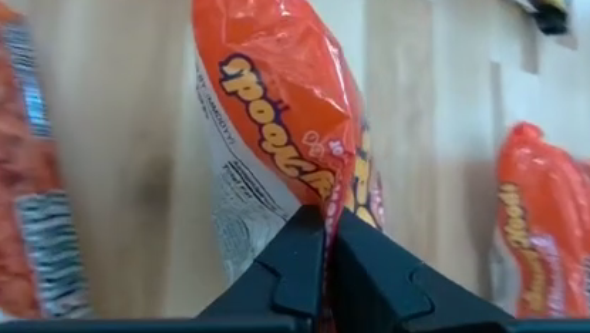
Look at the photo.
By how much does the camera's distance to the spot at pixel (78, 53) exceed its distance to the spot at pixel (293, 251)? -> ~8.4 cm
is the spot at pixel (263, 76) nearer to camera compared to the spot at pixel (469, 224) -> Yes
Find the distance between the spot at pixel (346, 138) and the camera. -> ~10.0 cm
